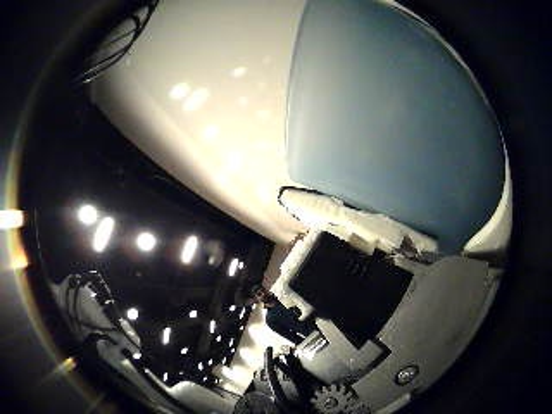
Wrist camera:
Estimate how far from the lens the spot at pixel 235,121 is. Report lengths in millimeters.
713 millimeters from the camera.
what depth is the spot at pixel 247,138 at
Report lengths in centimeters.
Roughly 83.2 centimeters.
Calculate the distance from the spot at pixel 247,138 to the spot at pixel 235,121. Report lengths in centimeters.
Roughly 14.7 centimeters in a straight line.
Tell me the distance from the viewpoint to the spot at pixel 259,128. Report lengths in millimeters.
Roughly 719 millimeters from the viewpoint.
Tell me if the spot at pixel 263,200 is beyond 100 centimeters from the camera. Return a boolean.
True
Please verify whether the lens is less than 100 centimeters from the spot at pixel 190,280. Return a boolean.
False
